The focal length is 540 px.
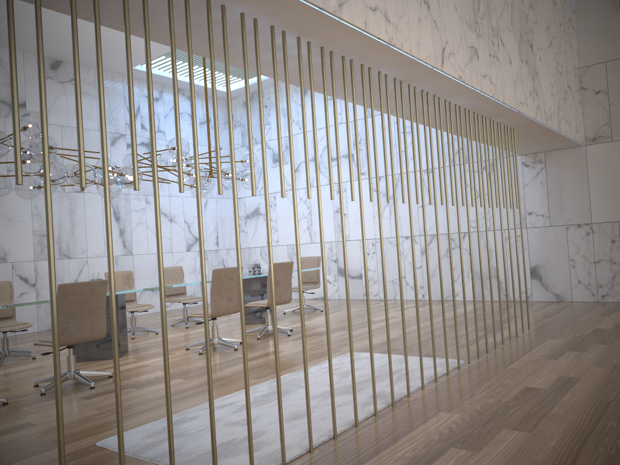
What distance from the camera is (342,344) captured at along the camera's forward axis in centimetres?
636

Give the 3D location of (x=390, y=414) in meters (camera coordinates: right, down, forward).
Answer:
(0.55, 1.24, 3.66)

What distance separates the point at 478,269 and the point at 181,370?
19.9 feet

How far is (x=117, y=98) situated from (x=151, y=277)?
3.78 m

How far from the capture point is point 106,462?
10.3 ft

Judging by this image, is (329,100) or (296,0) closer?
(296,0)

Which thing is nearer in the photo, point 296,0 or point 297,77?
point 296,0

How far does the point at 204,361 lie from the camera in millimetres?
5904

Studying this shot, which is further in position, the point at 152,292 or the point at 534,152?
the point at 152,292

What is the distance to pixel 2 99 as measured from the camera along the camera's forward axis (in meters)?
9.26

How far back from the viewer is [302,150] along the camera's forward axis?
12.1 m

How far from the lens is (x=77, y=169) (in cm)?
590

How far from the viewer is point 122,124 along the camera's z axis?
36.4 ft

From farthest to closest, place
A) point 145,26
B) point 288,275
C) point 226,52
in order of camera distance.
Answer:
1. point 288,275
2. point 226,52
3. point 145,26

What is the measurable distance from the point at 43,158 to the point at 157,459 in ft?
6.39

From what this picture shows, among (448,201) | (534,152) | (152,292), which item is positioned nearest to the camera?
(534,152)

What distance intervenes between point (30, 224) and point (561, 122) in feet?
28.8

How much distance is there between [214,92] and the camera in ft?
8.76

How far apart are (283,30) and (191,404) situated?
2.87 metres

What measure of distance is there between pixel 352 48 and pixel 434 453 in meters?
2.59

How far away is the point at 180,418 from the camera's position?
12.4ft

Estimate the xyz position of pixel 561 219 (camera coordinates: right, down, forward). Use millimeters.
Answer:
(4132, -214, 8820)

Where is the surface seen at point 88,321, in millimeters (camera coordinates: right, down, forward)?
(-2101, 848, 5097)
